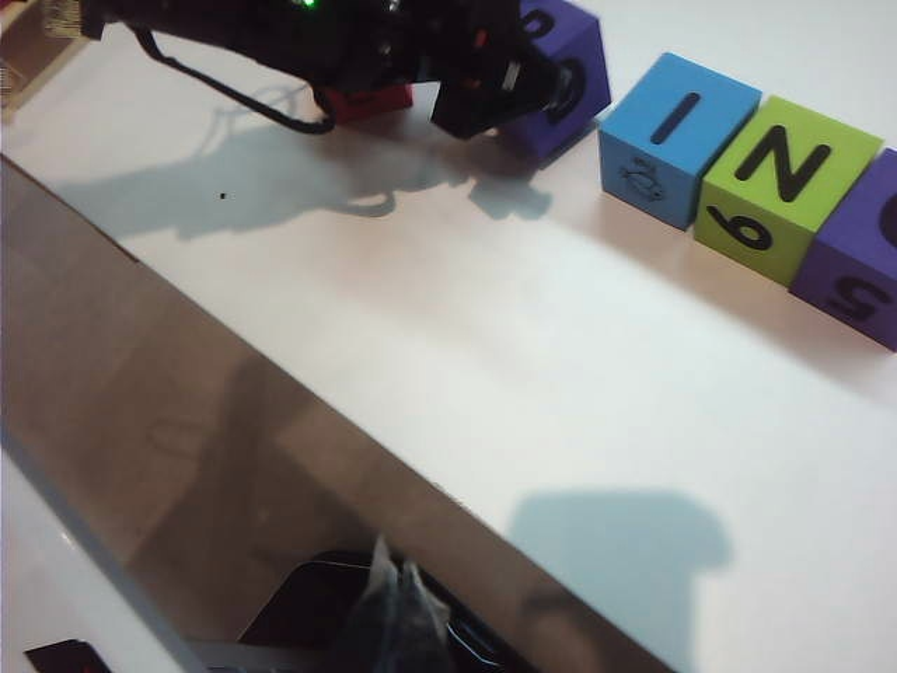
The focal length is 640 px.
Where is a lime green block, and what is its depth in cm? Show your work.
Position in the image: (764, 204)
Edges: (728, 149), (827, 215)
Size in the image = sqrt((827 - 728)^2 + (215 - 149)^2) = 119 px
Real size ≈ 4.8 cm
Distance = focal length * real size / size in the image = 640 * 4.8 / 119 = 25.8 cm
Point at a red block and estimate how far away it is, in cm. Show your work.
Position in the image: (351, 105)
Edges: (332, 106), (413, 101)
Size in the image = sqrt((413 - 332)^2 + (106 - 101)^2) = 81 px
Real size ≈ 4.9 cm
Distance = focal length * real size / size in the image = 640 * 4.9 / 81 = 38.7 cm
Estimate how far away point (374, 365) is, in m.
0.33
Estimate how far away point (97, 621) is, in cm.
33.5
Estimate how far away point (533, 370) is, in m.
0.31
